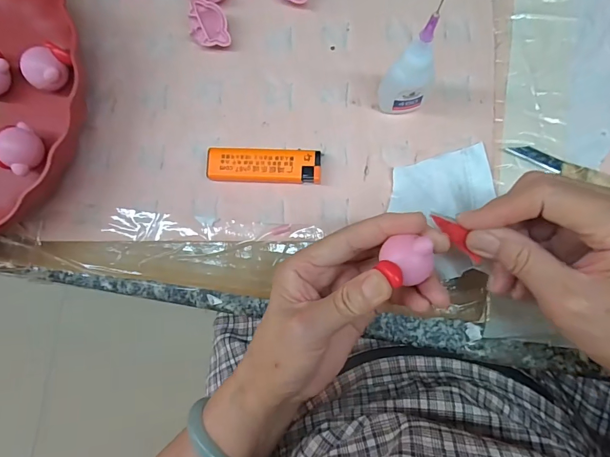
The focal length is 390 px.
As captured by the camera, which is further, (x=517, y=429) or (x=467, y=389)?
(x=467, y=389)

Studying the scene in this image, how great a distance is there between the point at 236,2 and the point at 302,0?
51 mm

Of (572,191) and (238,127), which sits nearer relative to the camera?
(572,191)

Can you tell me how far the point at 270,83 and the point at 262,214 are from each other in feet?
0.324

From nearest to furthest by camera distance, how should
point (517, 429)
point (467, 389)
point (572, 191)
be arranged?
1. point (572, 191)
2. point (517, 429)
3. point (467, 389)

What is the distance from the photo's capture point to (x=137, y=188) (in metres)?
0.293

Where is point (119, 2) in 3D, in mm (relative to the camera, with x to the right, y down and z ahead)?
(-147, -180, 313)

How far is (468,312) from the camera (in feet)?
0.893

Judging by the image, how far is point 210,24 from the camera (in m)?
0.292

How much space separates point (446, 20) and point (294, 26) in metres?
0.112

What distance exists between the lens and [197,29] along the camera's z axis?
0.292m

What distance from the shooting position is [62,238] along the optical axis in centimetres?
29.1

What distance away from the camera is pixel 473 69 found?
285 mm

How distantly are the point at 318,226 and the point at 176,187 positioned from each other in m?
0.108

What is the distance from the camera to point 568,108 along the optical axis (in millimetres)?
276

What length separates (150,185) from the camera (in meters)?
0.292

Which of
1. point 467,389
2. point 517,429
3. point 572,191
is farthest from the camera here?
point 467,389

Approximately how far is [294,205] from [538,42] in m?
0.208

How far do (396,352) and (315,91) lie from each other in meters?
0.217

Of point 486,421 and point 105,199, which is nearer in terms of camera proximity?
point 486,421

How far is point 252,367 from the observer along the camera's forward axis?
0.242 m

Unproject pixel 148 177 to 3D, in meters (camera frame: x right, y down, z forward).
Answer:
(-0.117, -0.038, 0.293)

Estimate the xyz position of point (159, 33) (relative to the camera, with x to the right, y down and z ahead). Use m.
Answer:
(-0.113, -0.151, 0.306)
